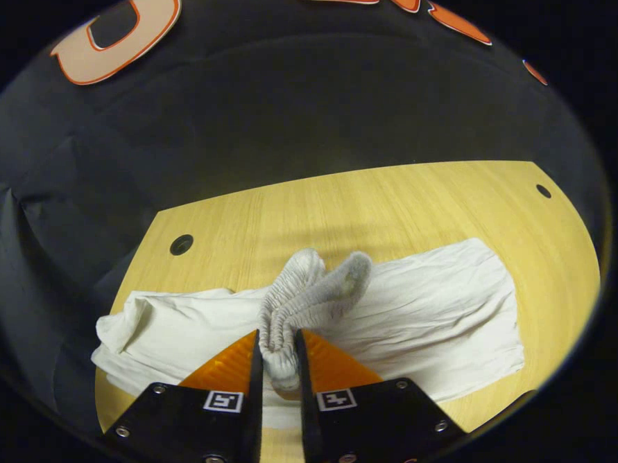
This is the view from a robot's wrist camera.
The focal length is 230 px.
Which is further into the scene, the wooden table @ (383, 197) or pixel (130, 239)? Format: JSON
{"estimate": "pixel (130, 239)"}
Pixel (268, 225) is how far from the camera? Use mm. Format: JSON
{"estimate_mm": 391}
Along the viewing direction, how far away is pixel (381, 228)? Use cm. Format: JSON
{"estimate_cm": 34.2}
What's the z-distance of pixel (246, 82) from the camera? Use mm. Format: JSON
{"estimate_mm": 258}
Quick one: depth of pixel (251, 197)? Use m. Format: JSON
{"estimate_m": 0.465}
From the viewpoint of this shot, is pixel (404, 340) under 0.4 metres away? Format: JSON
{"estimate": true}
